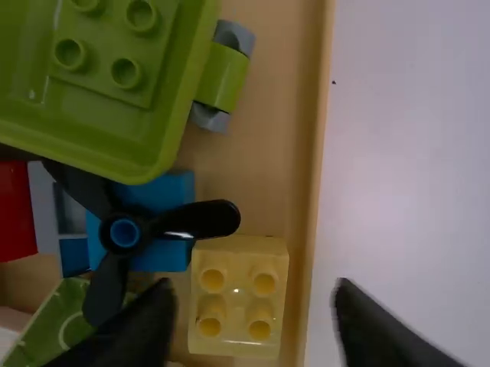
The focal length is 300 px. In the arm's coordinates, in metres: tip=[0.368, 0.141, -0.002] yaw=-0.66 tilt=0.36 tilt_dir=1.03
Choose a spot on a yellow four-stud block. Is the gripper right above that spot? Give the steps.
Yellow four-stud block: pixel (239, 297)
Going straight down, the gripper lands at: (253, 291)
Gap right in the image ≈ -0.005 m
Gap up in the image ≈ -0.003 m
Image right, in the arm's axes = (cos(yaw), sin(yaw)) = (cos(-0.66), sin(-0.66)) = (0.790, -0.613)
Image up, in the arm's axes = (-sin(yaw), cos(yaw)) = (0.613, 0.790)
Move = gap right × image right + gap up × image up = -0.005 × (0.790, -0.613) + (-0.003) × (0.613, 0.790) = (-0.006, 0.001) m
Target = tip + move = (0.368, 0.141) + (-0.006, 0.001) = (0.362, 0.142) m
Length of the move = √((-0.006)² + 0.001²) = 0.006 m
Lined up (within 0.02 m)? 0.006 < 0.02, so yes
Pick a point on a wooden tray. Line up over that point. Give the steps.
Wooden tray: pixel (321, 115)
Going straight down, the gripper lands at: (253, 291)
Gap right in the image ≈ 0.024 m
Gap up in the image ≈ 0.059 m
Image right, in the arm's axes = (cos(yaw), sin(yaw)) = (cos(-0.66), sin(-0.66)) = (0.790, -0.613)
Image up, in the arm's axes = (-sin(yaw), cos(yaw)) = (0.613, 0.790)
Move = gap right × image right + gap up × image up = 0.024 × (0.790, -0.613) + 0.059 × (0.613, 0.790) = (0.055, 0.032) m
Target = tip + move = (0.368, 0.141) + (0.055, 0.032) = (0.423, 0.173) m
Length of the move = √(0.055² + 0.032²) = 0.064 m
Lined up to begin with (within 0.02 m)? 0.064 ≥ 0.02, so no
